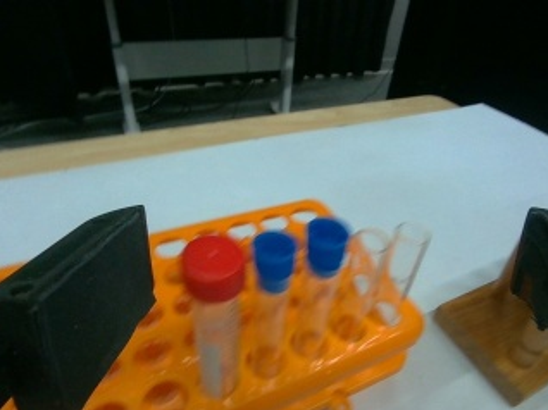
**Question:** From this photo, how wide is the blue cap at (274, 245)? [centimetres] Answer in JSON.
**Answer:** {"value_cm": 1.3}

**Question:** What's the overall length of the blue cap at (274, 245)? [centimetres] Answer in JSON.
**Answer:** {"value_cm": 2.2}

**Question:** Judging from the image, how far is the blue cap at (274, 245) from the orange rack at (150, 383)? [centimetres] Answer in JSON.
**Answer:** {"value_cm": 8.6}

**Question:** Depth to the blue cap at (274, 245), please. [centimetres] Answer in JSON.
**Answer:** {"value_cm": 13.2}

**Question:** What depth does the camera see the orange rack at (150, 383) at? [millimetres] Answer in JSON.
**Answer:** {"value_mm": 158}

